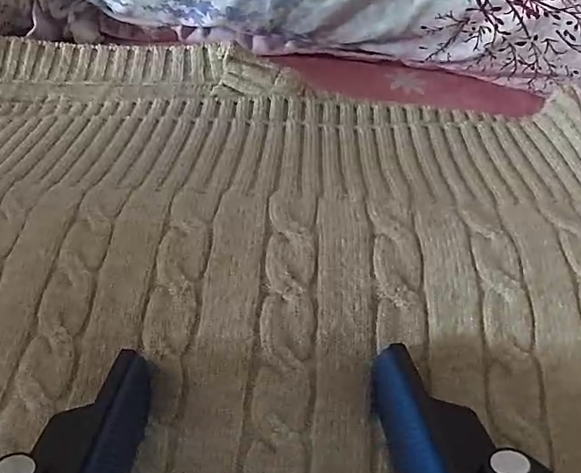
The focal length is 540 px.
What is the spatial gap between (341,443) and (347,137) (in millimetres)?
110

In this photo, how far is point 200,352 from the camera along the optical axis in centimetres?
12.1

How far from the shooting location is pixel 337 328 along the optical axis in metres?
0.127

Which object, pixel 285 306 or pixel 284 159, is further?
pixel 284 159

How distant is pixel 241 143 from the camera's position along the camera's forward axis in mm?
184

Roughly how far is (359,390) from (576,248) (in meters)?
0.076

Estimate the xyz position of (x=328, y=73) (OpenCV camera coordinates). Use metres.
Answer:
(0.016, -0.067, 0.217)

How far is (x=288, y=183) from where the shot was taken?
0.166m

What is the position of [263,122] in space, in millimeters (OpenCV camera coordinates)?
(-10, -41, 194)

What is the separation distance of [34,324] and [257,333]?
0.055 metres

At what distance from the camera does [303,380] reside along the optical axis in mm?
118

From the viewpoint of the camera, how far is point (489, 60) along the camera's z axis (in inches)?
8.02

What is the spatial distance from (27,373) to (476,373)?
0.340 feet

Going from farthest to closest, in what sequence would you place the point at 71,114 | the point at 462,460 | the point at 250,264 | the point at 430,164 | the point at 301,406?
the point at 71,114
the point at 430,164
the point at 250,264
the point at 301,406
the point at 462,460

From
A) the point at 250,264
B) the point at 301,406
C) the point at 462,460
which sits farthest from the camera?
the point at 250,264

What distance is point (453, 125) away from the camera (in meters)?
0.191

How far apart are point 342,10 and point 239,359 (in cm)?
14.0

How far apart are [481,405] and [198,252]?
0.081 meters

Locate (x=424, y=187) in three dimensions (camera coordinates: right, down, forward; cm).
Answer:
(4.2, -1.5, 16.4)

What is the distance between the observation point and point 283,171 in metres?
0.171

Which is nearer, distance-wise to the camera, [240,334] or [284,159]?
[240,334]

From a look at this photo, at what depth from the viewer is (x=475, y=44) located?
19.8 centimetres

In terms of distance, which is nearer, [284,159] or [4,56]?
[284,159]
